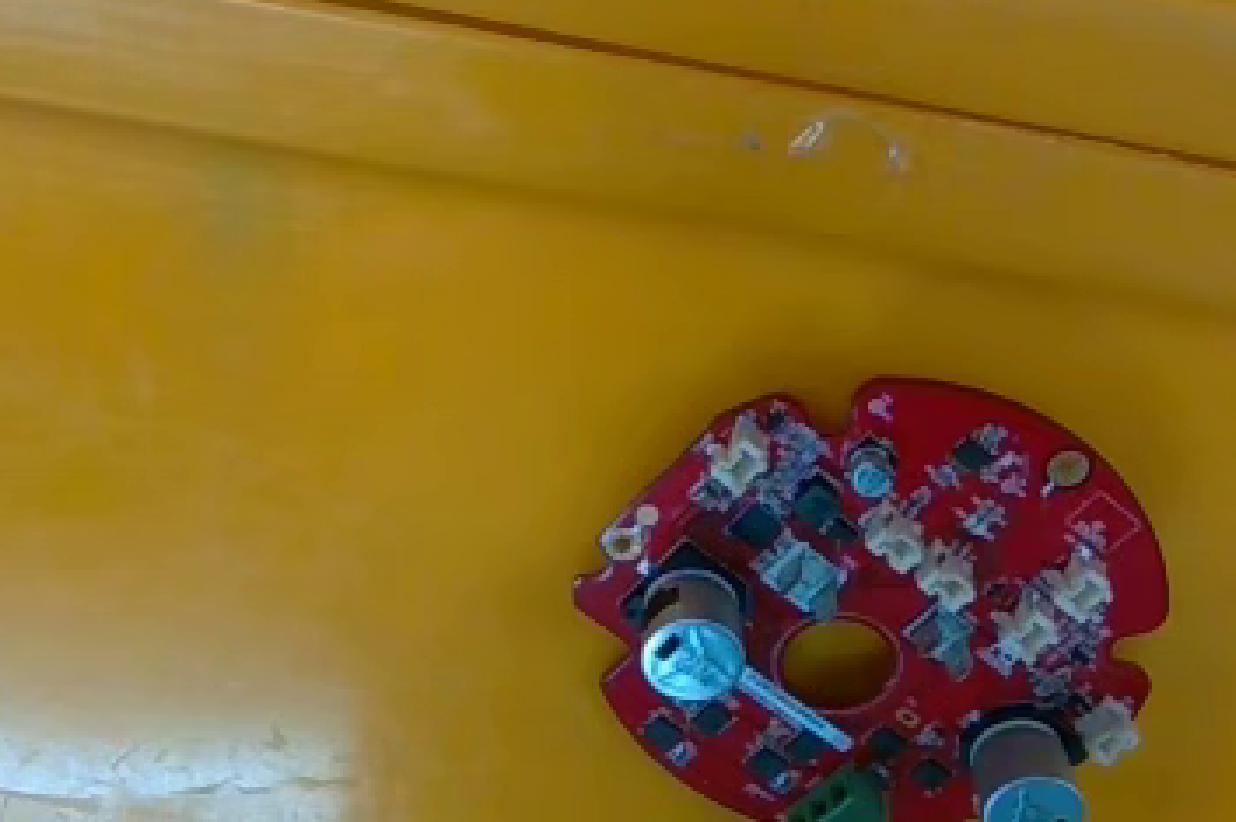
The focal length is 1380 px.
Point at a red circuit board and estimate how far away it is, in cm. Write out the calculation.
Position in the image: (1010, 508)
Endpoints: (602, 569), (1123, 638)
Span in pixels = sqrt((1123 - 602)^2 + (638 - 569)^2) = 526 px
Real span: about 8.5 cm
Depth = focal length * real span / span in pixels = 1380 * 8.5 / 526 = 22.3 cm
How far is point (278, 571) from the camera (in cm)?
23.2
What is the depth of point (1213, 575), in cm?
23.3
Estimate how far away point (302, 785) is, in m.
0.248
